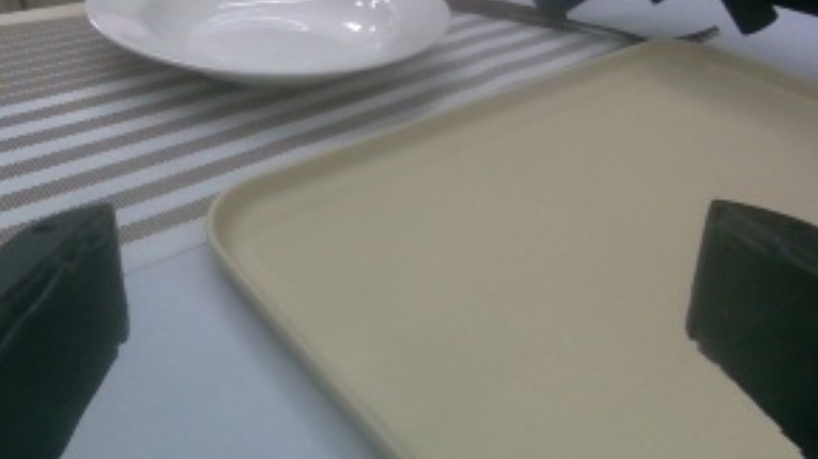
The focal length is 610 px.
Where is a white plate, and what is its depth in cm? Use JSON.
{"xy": [269, 9], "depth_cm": 42.5}
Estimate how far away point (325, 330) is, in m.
0.201
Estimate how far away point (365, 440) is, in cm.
17.4
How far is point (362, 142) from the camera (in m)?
0.282
